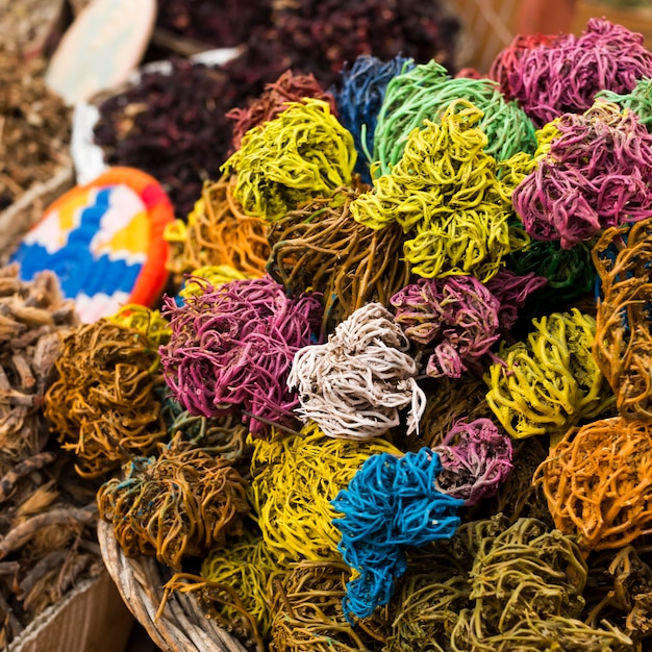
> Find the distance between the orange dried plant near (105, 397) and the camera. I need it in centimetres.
Its depth is about 56.6 cm.
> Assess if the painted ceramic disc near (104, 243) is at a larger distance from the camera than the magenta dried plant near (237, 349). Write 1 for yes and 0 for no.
1
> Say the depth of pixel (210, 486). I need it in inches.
Approximately 20.9 in.
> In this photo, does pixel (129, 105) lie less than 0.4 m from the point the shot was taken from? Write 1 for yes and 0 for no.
0
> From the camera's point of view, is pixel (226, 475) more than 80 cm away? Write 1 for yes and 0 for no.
0
